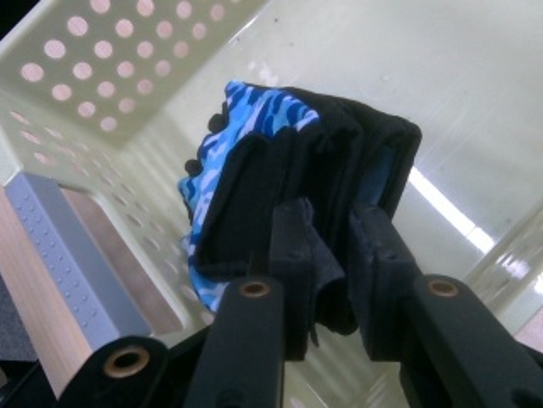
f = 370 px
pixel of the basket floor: (525,102)
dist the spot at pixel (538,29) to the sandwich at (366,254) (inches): no sandwich visible
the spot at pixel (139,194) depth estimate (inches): 8.7
